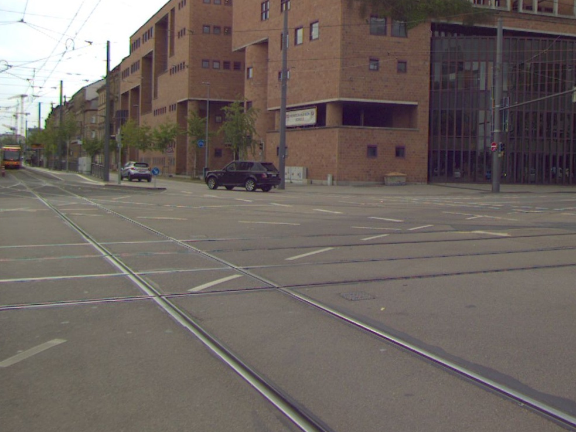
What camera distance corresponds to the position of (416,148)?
46.0 meters

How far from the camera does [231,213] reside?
16.7 m

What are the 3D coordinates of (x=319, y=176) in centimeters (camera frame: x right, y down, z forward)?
(259, -309, 4654)

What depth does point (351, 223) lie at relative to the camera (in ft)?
46.8

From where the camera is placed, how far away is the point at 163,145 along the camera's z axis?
64.8 meters

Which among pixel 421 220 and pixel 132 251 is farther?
pixel 421 220

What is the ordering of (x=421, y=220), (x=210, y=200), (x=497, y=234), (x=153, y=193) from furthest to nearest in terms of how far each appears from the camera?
1. (x=153, y=193)
2. (x=210, y=200)
3. (x=421, y=220)
4. (x=497, y=234)

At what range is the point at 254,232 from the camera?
40.9ft

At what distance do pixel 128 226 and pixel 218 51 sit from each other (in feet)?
184

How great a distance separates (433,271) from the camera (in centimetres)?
831

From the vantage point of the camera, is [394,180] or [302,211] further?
[394,180]

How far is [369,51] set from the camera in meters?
44.4

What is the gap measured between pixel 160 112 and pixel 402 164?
135 feet

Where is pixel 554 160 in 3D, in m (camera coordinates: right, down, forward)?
(21.81, -4.34, 45.46)

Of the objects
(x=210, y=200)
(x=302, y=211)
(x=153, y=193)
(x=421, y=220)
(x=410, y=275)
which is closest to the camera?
(x=410, y=275)

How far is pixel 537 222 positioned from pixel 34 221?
12.6 metres

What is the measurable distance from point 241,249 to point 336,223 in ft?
15.5

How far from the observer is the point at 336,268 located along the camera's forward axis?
8.45 metres

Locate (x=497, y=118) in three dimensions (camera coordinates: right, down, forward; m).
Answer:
(14.53, -6.51, 38.67)

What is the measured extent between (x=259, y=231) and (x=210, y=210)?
18.8 ft

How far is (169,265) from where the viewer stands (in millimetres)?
8530

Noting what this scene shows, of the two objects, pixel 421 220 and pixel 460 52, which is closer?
pixel 421 220

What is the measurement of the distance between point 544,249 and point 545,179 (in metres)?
39.0
